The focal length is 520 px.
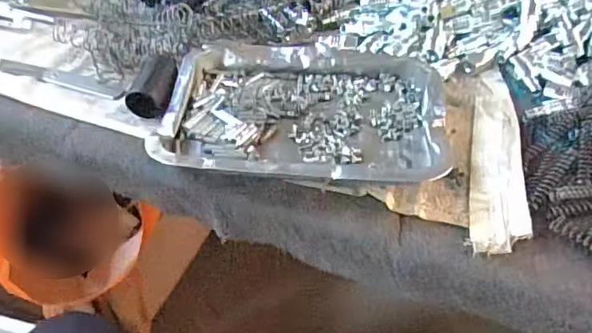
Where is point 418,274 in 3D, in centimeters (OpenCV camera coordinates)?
(9.5, 8.4, 40.5)

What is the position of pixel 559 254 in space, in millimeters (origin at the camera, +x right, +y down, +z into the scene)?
(199, 67, 395)

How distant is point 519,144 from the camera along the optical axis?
46.5cm

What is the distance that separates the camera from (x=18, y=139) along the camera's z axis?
0.507 m

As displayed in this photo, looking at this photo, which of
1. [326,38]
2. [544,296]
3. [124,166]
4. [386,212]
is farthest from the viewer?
[326,38]

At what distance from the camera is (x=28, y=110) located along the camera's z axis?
1.684 feet

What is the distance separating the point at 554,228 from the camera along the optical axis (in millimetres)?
409

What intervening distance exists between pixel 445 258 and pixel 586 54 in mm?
345

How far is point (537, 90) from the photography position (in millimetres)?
538

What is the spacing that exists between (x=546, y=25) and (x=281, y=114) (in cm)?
33.4

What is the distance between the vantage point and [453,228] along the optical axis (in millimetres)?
415

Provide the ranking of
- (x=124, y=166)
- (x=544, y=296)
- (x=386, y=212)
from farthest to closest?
(x=124, y=166)
(x=386, y=212)
(x=544, y=296)

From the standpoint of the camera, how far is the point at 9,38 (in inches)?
23.66

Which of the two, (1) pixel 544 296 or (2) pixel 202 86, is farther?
(2) pixel 202 86

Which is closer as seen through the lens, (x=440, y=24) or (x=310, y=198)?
(x=310, y=198)

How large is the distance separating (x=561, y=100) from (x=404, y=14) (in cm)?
19.5

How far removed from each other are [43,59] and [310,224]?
367 millimetres

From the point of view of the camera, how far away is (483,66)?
0.570 metres

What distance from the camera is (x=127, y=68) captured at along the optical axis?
0.549 m

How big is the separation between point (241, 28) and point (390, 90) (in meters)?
0.183

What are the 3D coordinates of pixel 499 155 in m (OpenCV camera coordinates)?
(0.179, -0.010, 0.461)

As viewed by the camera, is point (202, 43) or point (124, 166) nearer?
point (124, 166)

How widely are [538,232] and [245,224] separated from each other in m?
0.237
